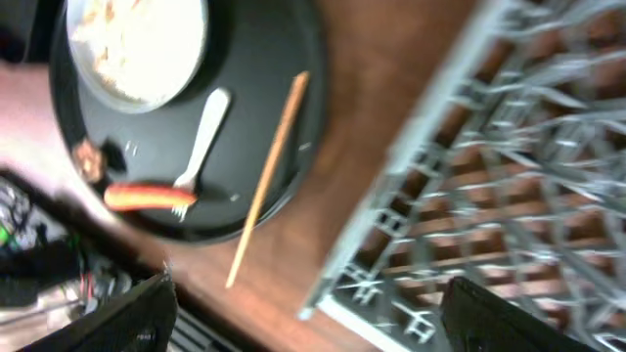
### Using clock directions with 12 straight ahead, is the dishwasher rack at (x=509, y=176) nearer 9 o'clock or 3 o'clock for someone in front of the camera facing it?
9 o'clock

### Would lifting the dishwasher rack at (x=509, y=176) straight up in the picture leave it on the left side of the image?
no

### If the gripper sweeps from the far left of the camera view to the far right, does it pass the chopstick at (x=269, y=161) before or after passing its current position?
before

